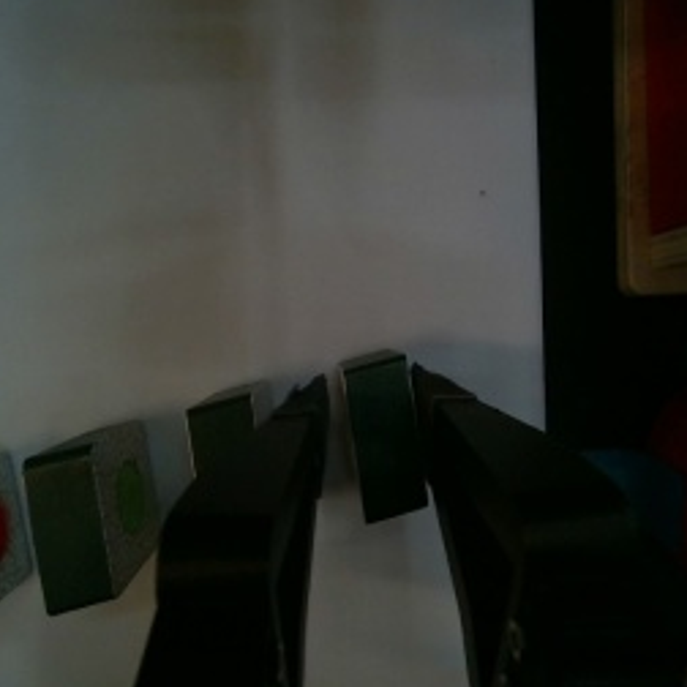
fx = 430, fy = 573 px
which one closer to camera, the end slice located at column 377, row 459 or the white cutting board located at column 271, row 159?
end slice
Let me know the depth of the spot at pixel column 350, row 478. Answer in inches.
6.5
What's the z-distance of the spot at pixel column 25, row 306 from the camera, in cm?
16.3
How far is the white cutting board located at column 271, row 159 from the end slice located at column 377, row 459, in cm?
9.5
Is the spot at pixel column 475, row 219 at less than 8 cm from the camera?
no
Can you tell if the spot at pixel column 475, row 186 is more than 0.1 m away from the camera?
yes
